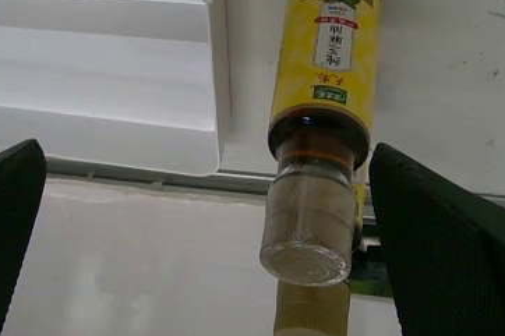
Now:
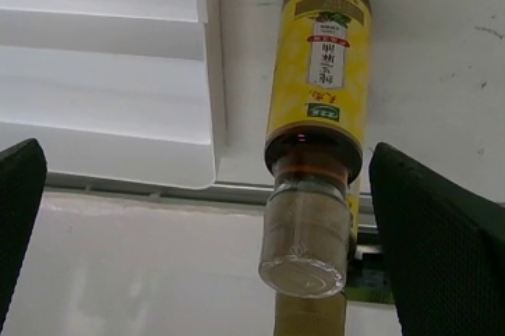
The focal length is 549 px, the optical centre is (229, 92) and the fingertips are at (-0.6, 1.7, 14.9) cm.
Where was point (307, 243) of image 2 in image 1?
[311, 228]
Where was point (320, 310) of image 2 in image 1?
[322, 299]
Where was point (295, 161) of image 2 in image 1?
[299, 144]
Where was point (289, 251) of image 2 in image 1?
[291, 237]
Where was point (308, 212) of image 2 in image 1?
[312, 197]
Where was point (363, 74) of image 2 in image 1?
[371, 57]
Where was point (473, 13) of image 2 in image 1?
out of view
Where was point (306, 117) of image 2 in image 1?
[311, 99]
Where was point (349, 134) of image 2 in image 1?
[356, 117]
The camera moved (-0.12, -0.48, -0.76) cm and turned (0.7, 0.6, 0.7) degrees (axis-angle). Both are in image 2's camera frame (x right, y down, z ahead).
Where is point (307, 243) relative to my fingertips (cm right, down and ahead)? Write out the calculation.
In image 1: (311, 228)
Lens distortion: small
Without the rotation = (311, 228) rotated by (-0.7, -0.6, -0.7) degrees = (307, 234)
Parallax in y = 234 - 243 = -9 px, too small to triangulate
Depth by eye ≈ 17.1 cm
Right of the camera = (x - centre x) * depth / focal length = (307 - 229) * 17.1 / 549 = 2.4 cm
Down from the camera = (y - centre y) * depth / focal length = (243 - 92) * 17.1 / 549 = 4.7 cm
Offset = (right, down, depth) - fingertips = (2.4, 4.7, 17.1) - (-0.6, 1.7, 14.9) = (3.0, 3.0, 2.2) cm
Between the fingers? no
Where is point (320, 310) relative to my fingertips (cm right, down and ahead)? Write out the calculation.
In image 1: (322, 299)
Lens distortion: small
Without the rotation = (322, 299) rotated by (-0.7, -0.6, -0.7) degrees = (319, 305)
Parallax in y = 305 - 310 = -5 px, too small to triangulate
Depth by eye ≈ 21.0 cm
Right of the camera = (x - centre x) * depth / focal length = (320 - 229) * 21.0 / 549 = 3.5 cm
Down from the camera = (y - centre y) * depth / focal length = (310 - 92) * 21.0 / 549 = 8.3 cm
Offset = (right, down, depth) - fingertips = (3.5, 8.3, 21.0) - (-0.6, 1.7, 14.9) = (4.1, 6.6, 6.1) cm
Between the fingers? no
